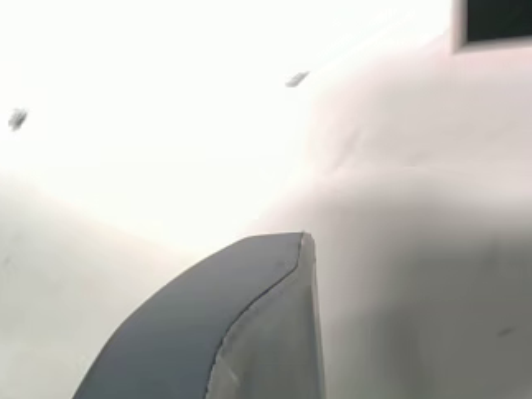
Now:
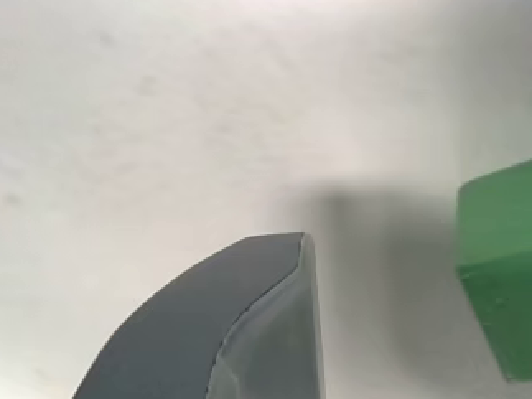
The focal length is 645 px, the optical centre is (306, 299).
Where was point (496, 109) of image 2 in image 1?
out of view
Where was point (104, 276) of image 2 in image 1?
out of view
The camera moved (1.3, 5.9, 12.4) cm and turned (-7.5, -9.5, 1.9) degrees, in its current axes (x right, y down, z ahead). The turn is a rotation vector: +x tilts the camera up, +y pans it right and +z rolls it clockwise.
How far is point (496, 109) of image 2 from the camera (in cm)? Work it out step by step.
Same point in image 1: out of view, so can't triangulate
Estimated depth ≈ 16.0 cm
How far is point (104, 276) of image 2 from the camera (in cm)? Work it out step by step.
Same point in image 1: out of view, so can't triangulate
Estimated depth ≈ 22.6 cm
